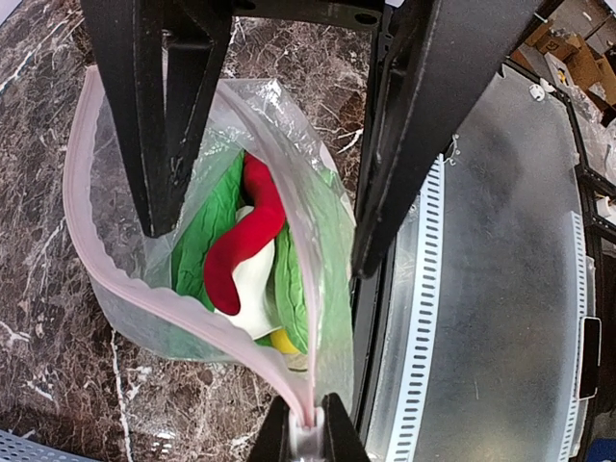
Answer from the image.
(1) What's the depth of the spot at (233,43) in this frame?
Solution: 42.8 centimeters
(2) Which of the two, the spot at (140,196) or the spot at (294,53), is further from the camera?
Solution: the spot at (294,53)
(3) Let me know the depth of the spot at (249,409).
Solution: 30.8 centimeters
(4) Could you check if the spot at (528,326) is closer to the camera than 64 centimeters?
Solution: yes
